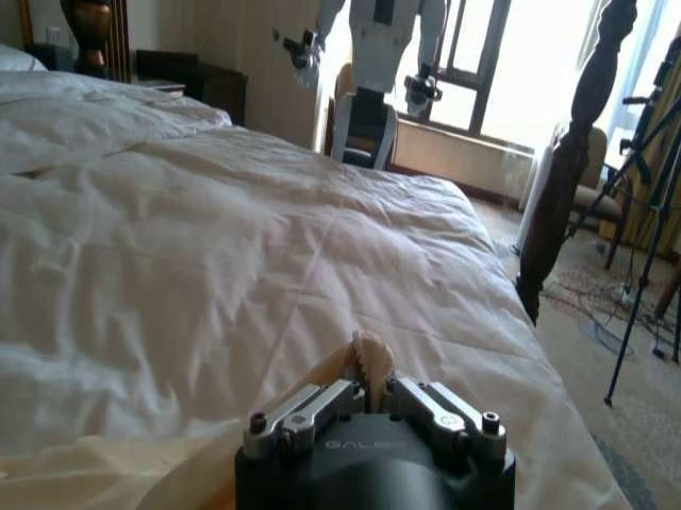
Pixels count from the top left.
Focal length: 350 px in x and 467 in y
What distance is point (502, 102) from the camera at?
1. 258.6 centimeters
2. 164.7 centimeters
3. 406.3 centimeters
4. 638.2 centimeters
3
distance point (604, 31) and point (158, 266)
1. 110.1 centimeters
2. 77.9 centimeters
1
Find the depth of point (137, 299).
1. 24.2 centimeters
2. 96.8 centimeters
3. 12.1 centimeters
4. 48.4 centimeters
4
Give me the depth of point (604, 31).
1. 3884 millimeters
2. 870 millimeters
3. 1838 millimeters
2
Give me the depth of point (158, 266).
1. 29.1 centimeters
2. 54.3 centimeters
2
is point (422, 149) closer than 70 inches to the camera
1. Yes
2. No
2
